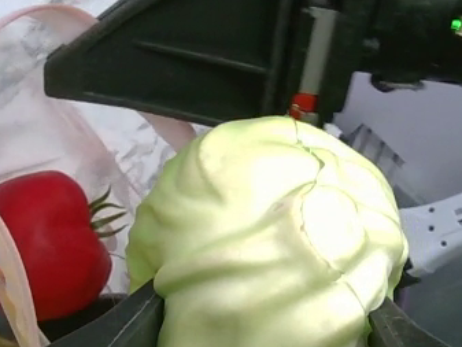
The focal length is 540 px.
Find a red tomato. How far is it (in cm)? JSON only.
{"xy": [51, 243], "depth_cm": 26.7}
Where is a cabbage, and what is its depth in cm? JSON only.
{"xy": [270, 291], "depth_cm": 11.6}
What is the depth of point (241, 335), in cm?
11.4
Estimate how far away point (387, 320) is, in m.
0.113
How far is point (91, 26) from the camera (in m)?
0.185
